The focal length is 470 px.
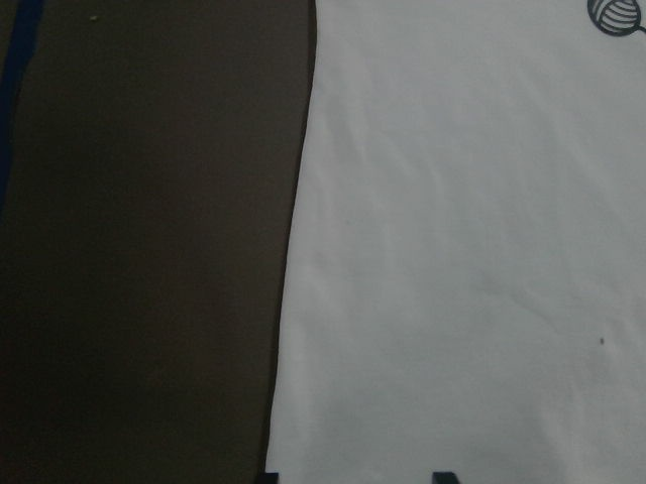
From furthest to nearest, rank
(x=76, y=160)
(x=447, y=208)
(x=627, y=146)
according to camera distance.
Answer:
(x=627, y=146) → (x=447, y=208) → (x=76, y=160)

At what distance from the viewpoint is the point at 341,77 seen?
21.5cm

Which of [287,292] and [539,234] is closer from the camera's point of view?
[287,292]

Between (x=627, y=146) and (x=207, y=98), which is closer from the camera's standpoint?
(x=207, y=98)

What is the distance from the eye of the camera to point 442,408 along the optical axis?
0.626 feet

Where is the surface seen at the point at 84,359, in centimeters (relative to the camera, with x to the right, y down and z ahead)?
(-8.8, 4.2, 17.3)

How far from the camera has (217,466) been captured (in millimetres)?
173

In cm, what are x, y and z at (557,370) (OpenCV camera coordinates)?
(10.1, 5.4, 20.2)

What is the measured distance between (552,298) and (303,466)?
0.424ft

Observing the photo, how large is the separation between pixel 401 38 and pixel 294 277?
0.416 feet

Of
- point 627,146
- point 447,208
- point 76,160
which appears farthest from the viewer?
point 627,146

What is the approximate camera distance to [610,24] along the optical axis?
25.1 centimetres

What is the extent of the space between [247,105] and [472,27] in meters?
0.121

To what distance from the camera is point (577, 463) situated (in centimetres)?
19.3

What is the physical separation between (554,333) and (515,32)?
150 mm

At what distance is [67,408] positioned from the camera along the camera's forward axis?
0.169 metres

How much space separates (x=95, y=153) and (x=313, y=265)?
0.325ft

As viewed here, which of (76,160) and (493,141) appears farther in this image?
(493,141)

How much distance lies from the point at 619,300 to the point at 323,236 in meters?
0.140

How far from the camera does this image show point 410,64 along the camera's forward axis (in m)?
0.223

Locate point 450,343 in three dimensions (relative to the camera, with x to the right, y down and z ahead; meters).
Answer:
(0.053, 0.041, 0.197)

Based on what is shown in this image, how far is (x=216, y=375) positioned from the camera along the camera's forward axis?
0.588 ft

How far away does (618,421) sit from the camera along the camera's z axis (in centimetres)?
20.1
